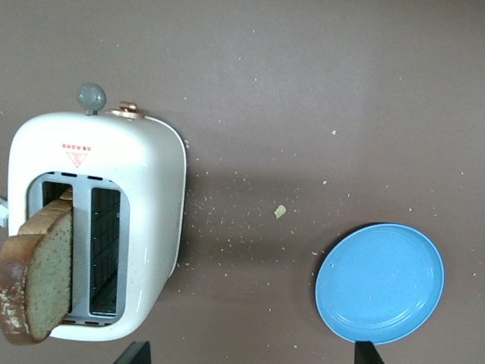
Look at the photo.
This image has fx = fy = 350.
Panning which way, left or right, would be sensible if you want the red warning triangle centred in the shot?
Left
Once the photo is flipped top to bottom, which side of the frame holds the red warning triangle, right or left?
Left
